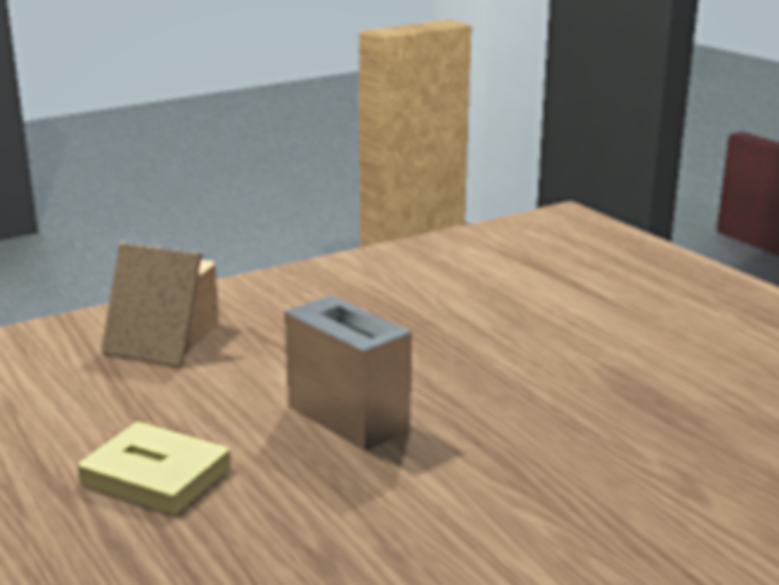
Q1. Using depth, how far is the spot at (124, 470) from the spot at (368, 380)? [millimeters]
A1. 136

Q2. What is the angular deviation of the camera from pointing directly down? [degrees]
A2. 67

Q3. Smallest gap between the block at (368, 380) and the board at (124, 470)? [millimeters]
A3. 65

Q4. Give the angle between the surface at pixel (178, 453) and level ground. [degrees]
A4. 1

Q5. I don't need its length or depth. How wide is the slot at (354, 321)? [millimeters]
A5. 16

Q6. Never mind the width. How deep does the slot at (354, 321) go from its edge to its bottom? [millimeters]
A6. 8

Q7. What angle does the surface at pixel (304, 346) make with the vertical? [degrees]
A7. 0

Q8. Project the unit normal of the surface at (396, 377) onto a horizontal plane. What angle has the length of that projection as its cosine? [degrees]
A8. 0

